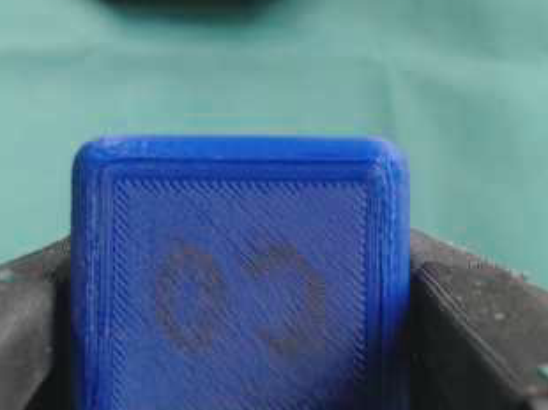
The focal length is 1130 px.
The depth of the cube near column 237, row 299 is 140 millimetres.
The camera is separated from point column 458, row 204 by 510 millimetres.
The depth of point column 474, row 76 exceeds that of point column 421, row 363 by 420 millimetres.
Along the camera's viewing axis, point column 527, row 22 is 589 millimetres out.
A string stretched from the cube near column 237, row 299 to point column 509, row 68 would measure 454 millimetres.
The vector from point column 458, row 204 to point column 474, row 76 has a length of 85 millimetres.
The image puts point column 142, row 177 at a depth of 140 millimetres.
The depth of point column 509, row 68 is 570 millimetres.
